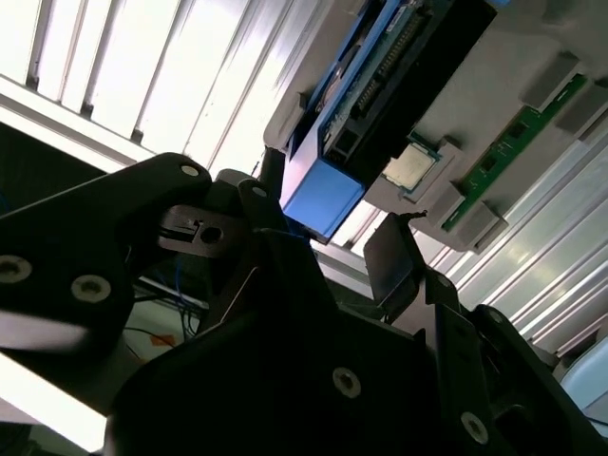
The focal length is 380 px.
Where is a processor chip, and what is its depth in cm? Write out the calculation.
Pixel: (406, 170)
Endpoints: (394, 183), (423, 149)
Apparent span = √((423 − 394)² + (183 − 149)²) = 45 px
Physical span ≈ 3.2 cm
Depth = focal length × physical span / apparent span = 380 × 3.2 / 45 = 27.0 cm
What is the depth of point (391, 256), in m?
0.136
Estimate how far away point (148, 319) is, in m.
1.334
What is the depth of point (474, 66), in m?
0.258
